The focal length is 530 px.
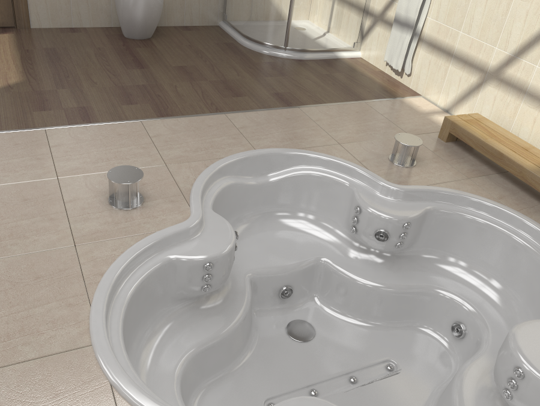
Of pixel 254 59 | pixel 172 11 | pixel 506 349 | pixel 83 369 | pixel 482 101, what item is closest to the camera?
pixel 83 369

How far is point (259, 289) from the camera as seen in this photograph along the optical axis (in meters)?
2.65

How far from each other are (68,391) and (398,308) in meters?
1.72

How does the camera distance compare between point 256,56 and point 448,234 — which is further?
point 256,56

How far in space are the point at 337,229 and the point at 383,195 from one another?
34 cm

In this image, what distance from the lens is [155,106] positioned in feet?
10.2

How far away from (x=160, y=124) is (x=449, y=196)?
5.16ft

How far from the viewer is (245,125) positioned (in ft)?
10.0

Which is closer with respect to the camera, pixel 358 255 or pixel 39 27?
pixel 358 255

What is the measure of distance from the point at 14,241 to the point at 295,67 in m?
2.57

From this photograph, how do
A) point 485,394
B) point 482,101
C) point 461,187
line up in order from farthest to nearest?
point 482,101 → point 461,187 → point 485,394

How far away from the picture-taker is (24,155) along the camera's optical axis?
2.49 meters

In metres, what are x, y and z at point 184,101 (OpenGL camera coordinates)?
(-0.52, 0.61, -3.21)

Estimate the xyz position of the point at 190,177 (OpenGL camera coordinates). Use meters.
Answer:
(-0.38, 0.12, -2.51)

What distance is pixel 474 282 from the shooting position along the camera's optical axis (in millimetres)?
2711

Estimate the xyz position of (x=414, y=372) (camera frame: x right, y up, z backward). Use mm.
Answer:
(678, -795, -2537)

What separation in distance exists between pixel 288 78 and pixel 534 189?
1790 millimetres

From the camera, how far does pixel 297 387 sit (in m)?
2.38

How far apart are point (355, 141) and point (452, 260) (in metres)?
0.83

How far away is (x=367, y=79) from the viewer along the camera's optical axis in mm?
3931

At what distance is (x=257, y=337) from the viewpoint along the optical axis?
2587 mm

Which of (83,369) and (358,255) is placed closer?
(83,369)

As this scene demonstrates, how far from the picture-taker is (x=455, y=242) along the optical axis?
8.97ft
